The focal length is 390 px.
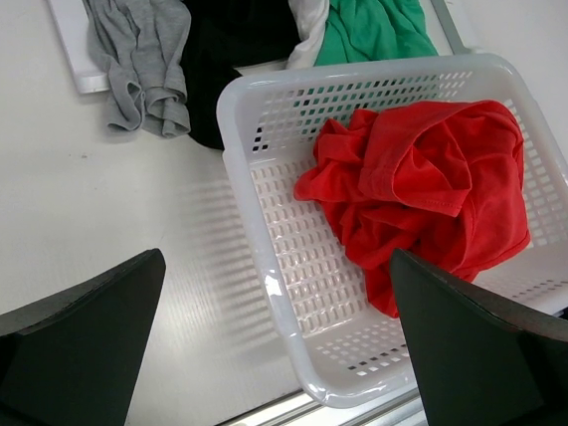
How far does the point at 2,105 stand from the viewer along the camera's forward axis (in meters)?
0.353

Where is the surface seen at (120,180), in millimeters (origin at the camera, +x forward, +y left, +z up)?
(367, 155, 31)

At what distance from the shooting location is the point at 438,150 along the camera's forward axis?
0.346 metres

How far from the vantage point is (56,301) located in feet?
0.303

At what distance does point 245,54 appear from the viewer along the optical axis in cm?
42.2

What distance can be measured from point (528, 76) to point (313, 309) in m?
0.513

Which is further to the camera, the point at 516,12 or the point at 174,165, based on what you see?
the point at 516,12

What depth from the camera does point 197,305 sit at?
1.171 feet

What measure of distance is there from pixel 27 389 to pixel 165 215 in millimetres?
309

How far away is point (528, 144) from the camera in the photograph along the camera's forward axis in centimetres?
42.3

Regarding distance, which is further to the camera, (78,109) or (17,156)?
(78,109)

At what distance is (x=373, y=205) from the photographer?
1.225 feet

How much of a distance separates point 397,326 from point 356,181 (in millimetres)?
142

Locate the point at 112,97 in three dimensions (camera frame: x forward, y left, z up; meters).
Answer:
(0.357, 0.158, 0.107)

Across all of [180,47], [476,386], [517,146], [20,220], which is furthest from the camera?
[180,47]

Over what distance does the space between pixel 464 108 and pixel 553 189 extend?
0.152m

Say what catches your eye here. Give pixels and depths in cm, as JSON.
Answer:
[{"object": "counter", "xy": [79, 195], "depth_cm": 35.2}]

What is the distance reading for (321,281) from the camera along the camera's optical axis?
39.8 centimetres
